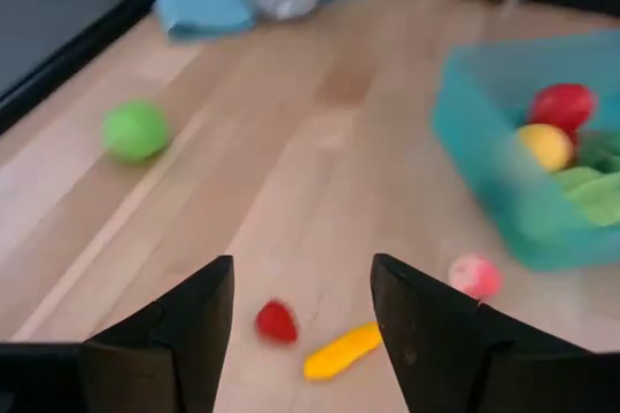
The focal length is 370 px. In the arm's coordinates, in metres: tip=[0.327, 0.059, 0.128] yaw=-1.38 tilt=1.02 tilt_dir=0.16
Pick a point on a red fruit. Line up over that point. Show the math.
Red fruit: at (274, 320)
Going straight down, the gripper lands at: (270, 385)
Error right in the image: about 0.002 m
Error up in the image: about 0.033 m
Image right, in the arm's axes = (cos(yaw), sin(yaw)) = (cos(-1.38), sin(-1.38)) = (0.190, -0.982)
Image up, in the arm's axes = (-sin(yaw), cos(yaw)) = (0.982, 0.190)
Move = error right * image right + error up * image up = 0.002 * (0.190, -0.982) + 0.033 * (0.982, 0.190) = (0.033, 0.004) m
Goal = tip + move = (0.327, 0.059) + (0.033, 0.004) = (0.360, 0.063) m
Length of the move = sqrt(0.033^2 + 0.004^2) = 0.033 m
Lined up to begin with (within 0.02 m)? 0.033 >= 0.02, so no
